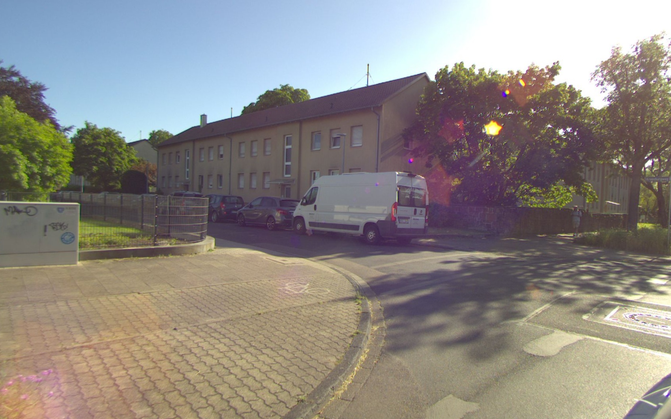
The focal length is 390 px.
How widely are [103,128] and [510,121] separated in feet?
174

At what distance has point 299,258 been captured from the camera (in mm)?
9554

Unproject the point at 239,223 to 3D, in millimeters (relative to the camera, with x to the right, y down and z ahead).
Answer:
(-4892, 675, 20011)

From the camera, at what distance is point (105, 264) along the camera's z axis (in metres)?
7.18

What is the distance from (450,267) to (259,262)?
4.26 meters

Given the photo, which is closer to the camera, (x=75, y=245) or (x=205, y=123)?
(x=75, y=245)

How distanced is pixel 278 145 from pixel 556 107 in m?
19.7

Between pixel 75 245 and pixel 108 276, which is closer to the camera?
pixel 108 276

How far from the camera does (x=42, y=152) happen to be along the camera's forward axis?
21.7 metres

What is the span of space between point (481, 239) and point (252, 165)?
23.5m

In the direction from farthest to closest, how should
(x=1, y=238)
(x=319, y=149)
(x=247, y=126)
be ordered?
(x=247, y=126) > (x=319, y=149) > (x=1, y=238)

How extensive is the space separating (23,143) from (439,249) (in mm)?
22170

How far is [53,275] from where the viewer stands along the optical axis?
6.15 meters

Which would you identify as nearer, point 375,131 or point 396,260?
point 396,260

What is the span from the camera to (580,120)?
21170 millimetres

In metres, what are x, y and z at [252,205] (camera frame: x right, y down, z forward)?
(-4.06, -0.19, 19.28)

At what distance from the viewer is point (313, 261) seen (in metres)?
9.38

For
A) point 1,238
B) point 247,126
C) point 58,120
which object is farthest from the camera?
point 58,120

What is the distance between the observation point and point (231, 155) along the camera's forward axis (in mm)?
37032

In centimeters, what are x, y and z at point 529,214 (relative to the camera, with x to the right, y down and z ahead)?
(1011, 24, 2038)

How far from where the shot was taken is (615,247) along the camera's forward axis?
15748 mm

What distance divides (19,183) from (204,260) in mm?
18248

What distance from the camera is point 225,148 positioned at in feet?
124
